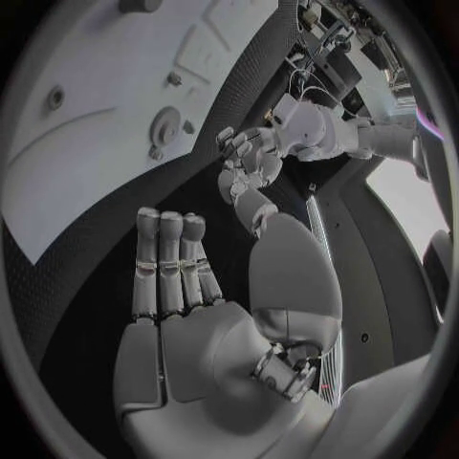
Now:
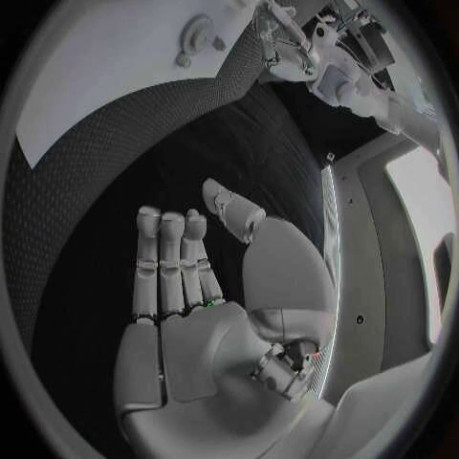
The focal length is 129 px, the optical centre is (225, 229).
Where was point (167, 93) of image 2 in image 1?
[146, 179]
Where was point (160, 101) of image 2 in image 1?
[140, 188]
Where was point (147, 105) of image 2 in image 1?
[129, 195]
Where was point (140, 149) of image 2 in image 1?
[126, 228]
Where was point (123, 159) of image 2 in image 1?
[112, 240]
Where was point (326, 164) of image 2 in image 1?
[309, 195]
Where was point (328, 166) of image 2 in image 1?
[311, 196]
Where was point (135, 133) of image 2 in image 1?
[120, 218]
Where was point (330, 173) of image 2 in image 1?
[314, 202]
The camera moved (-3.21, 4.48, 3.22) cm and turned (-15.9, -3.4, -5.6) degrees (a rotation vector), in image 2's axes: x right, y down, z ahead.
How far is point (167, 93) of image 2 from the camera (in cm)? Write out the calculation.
Same point in image 1: (146, 179)
Lens distortion: too large to triangulate
Depth by eye ≈ 17.6 cm
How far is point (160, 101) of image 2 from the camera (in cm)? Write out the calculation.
Same point in image 1: (140, 188)
Lens distortion: too large to triangulate
Depth by eye ≈ 17.7 cm
